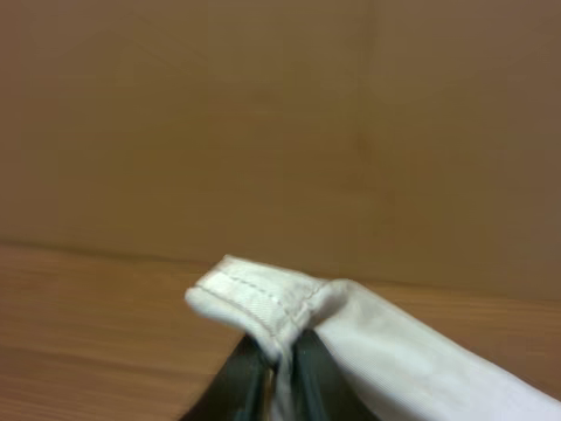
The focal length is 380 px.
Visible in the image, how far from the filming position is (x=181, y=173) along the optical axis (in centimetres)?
45.7

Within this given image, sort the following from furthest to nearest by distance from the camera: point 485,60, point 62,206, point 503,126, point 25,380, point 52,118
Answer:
point 62,206
point 52,118
point 25,380
point 503,126
point 485,60

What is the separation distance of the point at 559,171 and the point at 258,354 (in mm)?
405

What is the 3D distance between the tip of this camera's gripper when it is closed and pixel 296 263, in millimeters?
419

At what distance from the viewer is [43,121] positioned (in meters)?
0.449

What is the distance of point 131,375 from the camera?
1.333ft

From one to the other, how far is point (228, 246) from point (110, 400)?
0.727 ft

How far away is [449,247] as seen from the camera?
0.447 meters

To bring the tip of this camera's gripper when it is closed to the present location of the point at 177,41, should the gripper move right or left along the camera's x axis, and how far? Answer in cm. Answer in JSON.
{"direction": "left", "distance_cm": 9.9}

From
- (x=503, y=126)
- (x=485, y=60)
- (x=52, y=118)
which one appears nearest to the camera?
(x=485, y=60)

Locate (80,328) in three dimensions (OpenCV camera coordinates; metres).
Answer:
(-0.245, 0.144, 0.461)

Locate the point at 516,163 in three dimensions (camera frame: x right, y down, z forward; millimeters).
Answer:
(231, -47, 370)

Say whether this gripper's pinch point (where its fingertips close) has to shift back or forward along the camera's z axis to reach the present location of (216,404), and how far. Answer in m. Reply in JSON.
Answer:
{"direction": "back", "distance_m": 0.037}

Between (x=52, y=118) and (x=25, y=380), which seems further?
(x=52, y=118)

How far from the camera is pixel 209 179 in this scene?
0.455m

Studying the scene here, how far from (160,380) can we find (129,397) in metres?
0.033

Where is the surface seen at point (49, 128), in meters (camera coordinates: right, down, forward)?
(-0.279, -0.100, 0.453)

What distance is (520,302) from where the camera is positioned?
0.457m

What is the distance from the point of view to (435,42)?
0.321 meters

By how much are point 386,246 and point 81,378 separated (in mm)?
376

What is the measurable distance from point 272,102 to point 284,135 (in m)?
0.037

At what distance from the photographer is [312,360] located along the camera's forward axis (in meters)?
0.073

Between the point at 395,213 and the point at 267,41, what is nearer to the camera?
the point at 267,41

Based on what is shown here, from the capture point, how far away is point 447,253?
452 mm

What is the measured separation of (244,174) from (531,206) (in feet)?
1.017

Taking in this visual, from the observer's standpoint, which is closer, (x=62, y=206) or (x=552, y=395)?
(x=552, y=395)

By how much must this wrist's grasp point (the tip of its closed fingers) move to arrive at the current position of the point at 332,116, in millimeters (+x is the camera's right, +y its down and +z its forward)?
(52, -128, 284)
